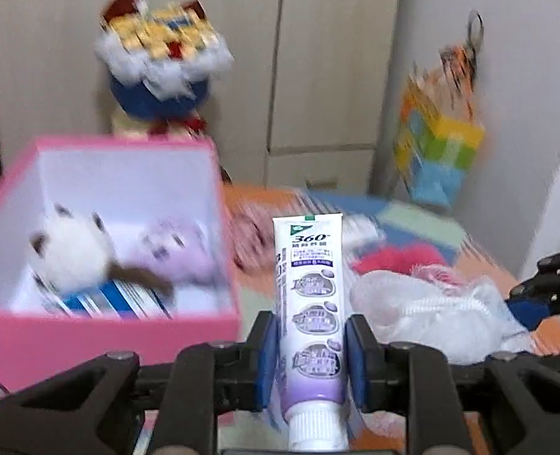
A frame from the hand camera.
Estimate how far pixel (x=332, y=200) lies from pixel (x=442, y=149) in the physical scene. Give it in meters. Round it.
It comes to 0.36 m.
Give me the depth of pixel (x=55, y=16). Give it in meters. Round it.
0.89 m or so.
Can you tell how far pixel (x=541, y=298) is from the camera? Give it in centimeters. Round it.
It's 19 cm away.
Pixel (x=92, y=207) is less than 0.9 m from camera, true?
Yes.
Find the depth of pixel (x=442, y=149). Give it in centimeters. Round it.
91 cm, roughly.
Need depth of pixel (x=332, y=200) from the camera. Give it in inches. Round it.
The depth is 27 in.
